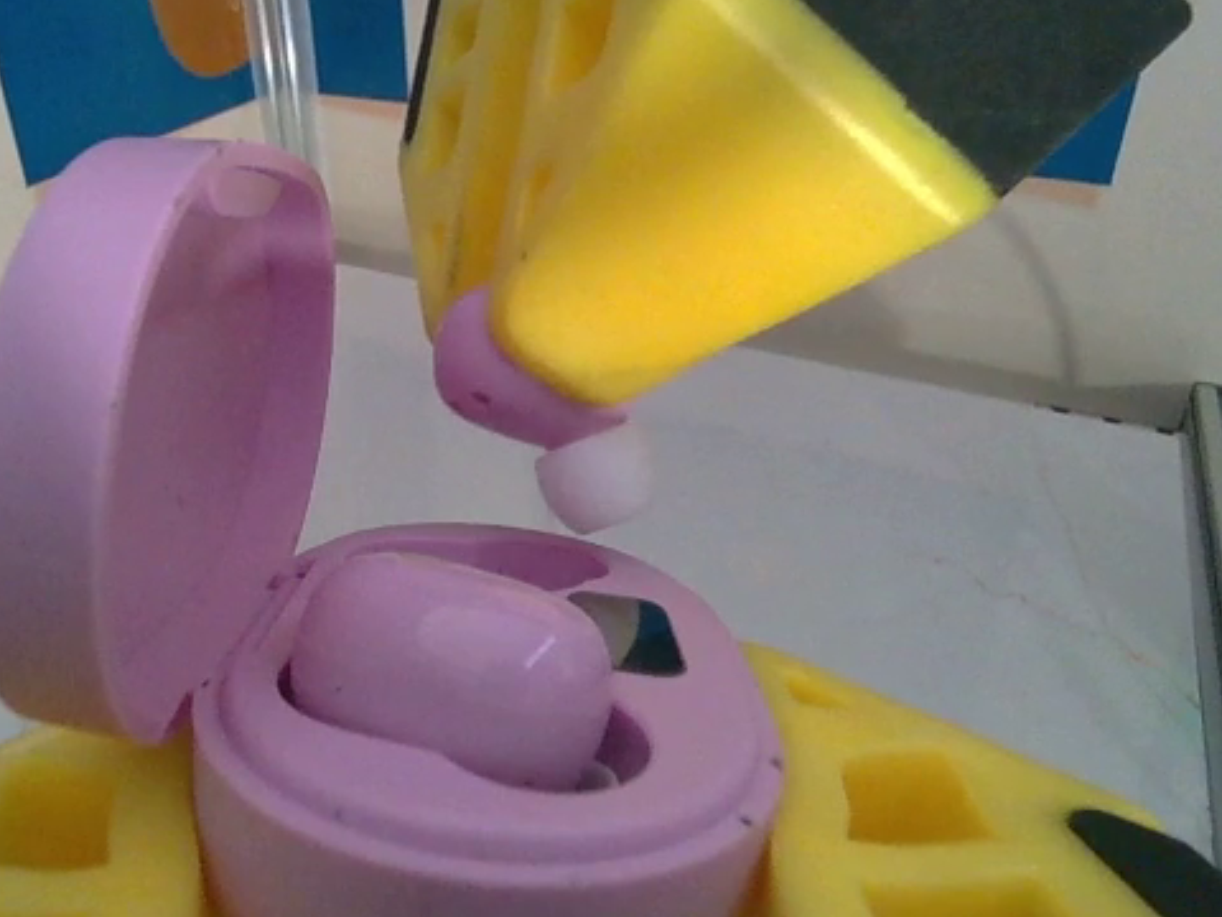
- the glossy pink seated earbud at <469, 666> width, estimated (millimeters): 13
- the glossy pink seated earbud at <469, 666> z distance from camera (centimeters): 7
